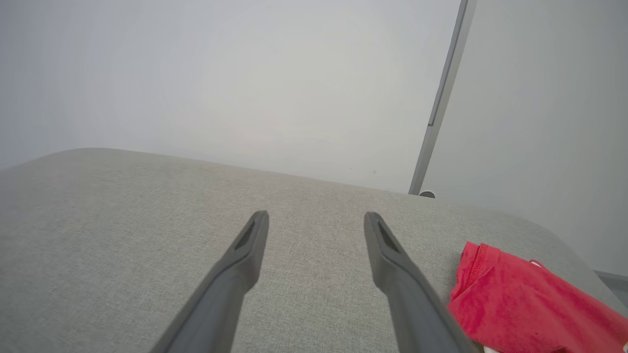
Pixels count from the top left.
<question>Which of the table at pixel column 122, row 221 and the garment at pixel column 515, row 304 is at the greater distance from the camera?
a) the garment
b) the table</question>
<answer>b)</answer>
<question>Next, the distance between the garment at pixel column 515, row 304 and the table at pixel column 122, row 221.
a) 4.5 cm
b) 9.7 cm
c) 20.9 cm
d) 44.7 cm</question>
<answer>d)</answer>
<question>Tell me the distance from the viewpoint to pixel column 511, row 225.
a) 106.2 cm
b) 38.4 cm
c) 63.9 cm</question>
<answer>b)</answer>
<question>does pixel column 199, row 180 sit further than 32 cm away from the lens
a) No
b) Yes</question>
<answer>b)</answer>
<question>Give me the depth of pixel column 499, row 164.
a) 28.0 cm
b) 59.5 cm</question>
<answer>b)</answer>
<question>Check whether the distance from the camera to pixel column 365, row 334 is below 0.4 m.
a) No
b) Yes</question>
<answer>b)</answer>
